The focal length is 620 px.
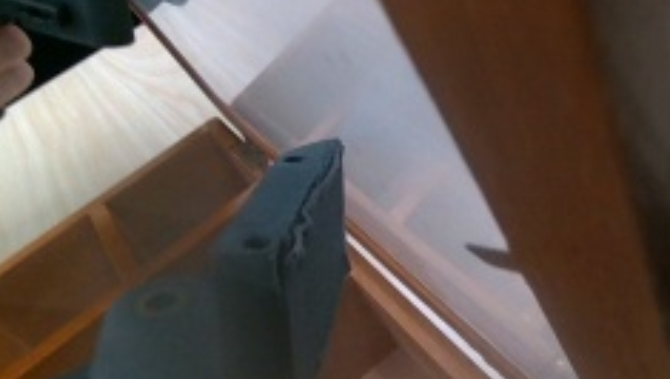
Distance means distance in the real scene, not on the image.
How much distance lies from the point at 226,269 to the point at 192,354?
1.5 cm

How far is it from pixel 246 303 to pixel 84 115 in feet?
1.480

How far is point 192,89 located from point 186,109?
0.073ft

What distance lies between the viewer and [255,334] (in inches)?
2.96

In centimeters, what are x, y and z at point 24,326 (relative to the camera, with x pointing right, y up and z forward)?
(-13.2, -5.9, 30.0)

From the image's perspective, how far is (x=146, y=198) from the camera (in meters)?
0.302

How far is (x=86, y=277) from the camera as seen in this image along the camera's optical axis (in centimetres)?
30.1

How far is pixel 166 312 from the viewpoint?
71 millimetres

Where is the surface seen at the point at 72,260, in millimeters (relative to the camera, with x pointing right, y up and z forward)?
(-113, -31, 299)

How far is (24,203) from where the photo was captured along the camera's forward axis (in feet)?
1.417

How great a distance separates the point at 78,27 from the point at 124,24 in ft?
0.049

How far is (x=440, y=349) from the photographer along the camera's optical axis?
0.587 feet

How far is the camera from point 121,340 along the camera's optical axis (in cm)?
6.8

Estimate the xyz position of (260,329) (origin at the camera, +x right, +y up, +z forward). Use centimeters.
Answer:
(-0.8, -1.6, 7.5)

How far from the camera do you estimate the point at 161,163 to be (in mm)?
307

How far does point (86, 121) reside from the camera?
0.480 m
